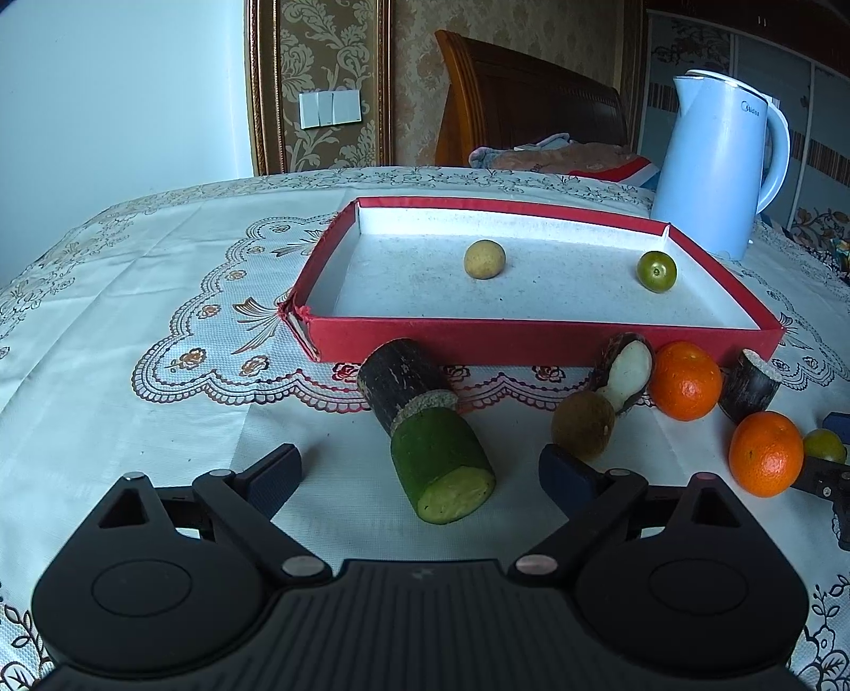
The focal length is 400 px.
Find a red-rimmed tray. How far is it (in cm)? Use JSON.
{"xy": [385, 274], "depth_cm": 28.6}
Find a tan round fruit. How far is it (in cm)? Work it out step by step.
Position in the image: (485, 255)
Edges: (484, 239), (484, 279)
Apparent span = 279 - 239 = 40 px
True span: about 2.9 cm
Distance = focal length * true span / apparent span = 400 * 2.9 / 40 = 29.0 cm
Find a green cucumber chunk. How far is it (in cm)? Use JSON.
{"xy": [447, 478], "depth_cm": 12.5}
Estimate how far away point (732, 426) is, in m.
0.17
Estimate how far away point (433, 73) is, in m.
1.04
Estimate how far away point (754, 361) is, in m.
0.17
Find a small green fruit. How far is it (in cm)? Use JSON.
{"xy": [656, 267], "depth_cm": 26.4}
